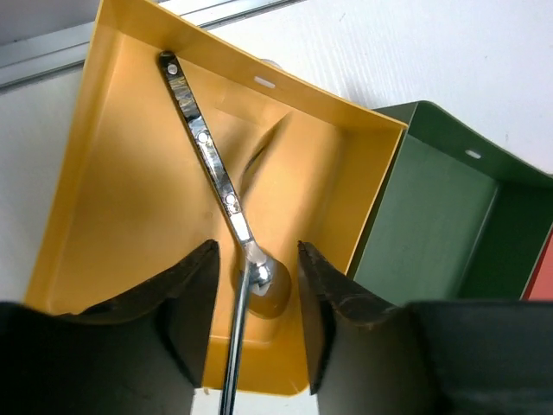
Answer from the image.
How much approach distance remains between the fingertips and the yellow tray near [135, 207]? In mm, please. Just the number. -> 65
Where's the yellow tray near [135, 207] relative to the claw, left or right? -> left
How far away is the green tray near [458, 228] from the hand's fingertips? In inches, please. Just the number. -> 10.5
